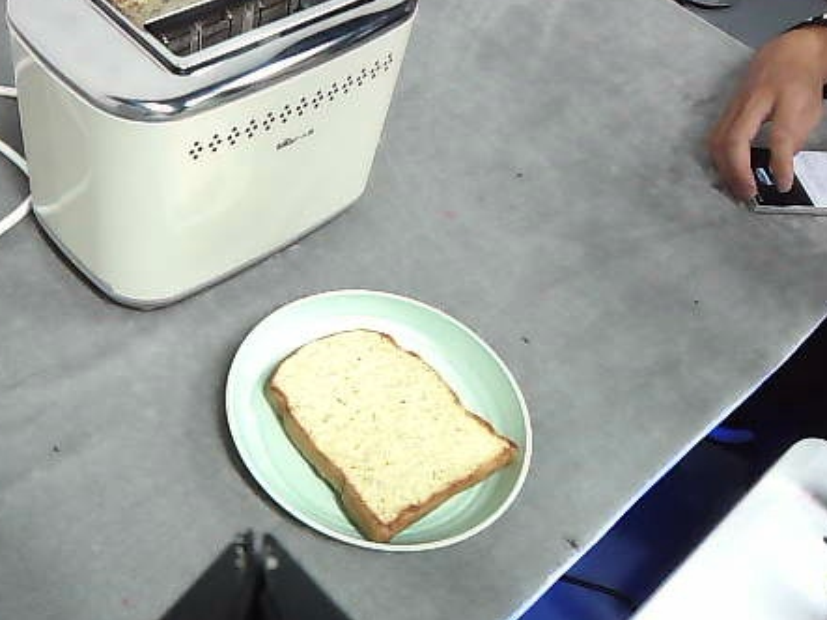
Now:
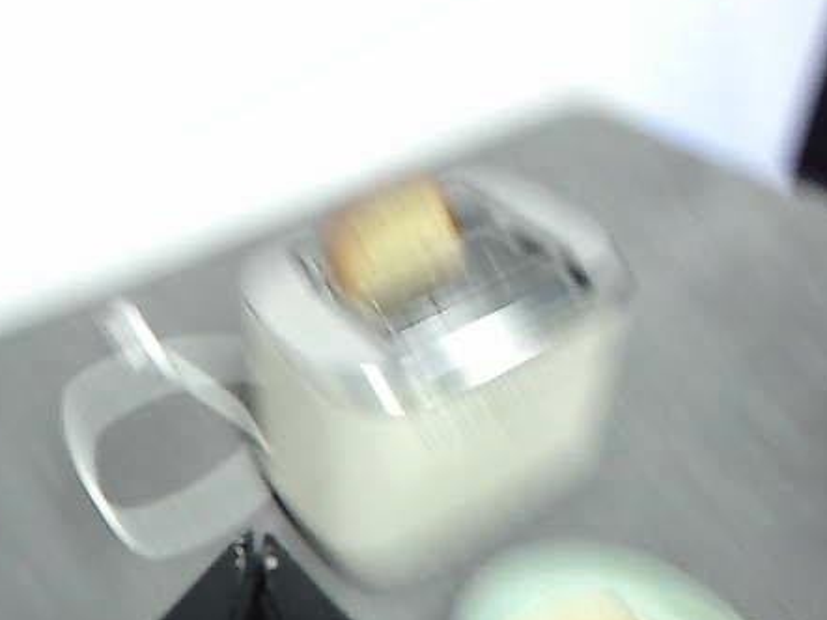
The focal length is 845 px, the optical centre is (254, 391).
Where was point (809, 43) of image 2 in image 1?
out of view
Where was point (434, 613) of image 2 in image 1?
[208, 342]
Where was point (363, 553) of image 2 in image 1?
[136, 285]
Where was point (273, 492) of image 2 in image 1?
[39, 225]
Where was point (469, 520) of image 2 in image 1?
[244, 250]
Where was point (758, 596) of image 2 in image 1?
[501, 316]
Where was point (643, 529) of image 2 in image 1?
[406, 258]
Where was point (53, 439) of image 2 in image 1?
out of view
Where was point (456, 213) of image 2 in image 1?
out of view
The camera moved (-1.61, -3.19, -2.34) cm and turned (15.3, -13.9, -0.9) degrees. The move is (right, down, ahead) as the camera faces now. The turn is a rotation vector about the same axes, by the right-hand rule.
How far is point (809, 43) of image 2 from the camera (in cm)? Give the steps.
In image 1: out of view, so can't triangulate
Estimated depth ≈ 145.7 cm
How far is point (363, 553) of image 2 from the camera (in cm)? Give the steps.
In image 1: (136, 285)
Lens distortion: small
With the camera's turn undone = (136, 285) rotated by (-15.3, 13.9, 0.9) degrees = (343, 513)
Disparity in y = 513 - 553 = -40 px
Pixels from centre = 513 - 391 = 122 px
Depth = (focal length · move down - pixels from centre · move ahead) / disparity = (845 · (-3.19) - 122 · (-2.34)) / (-40) = (-2695.55 - (-285.48)) / (-40) = -2410.07 / (-40) = 60.3 cm
